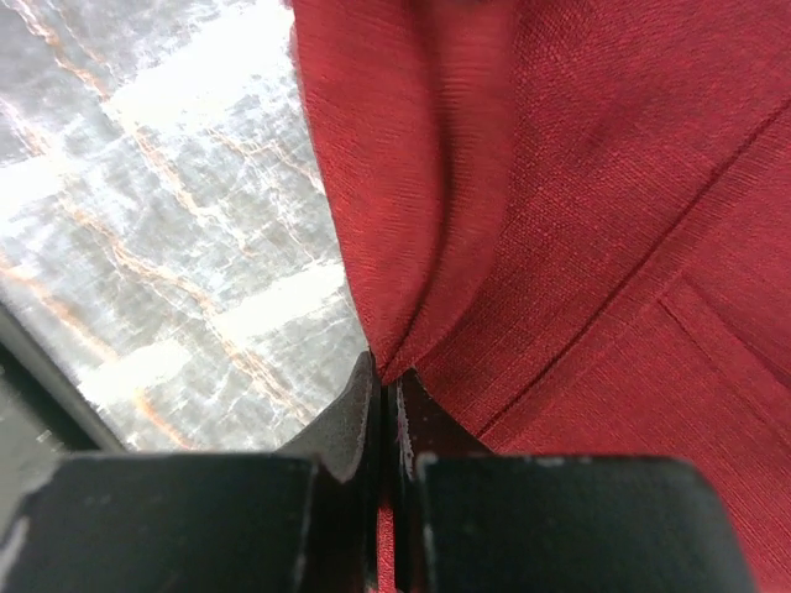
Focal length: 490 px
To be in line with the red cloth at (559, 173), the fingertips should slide 5 centimeters to the right.
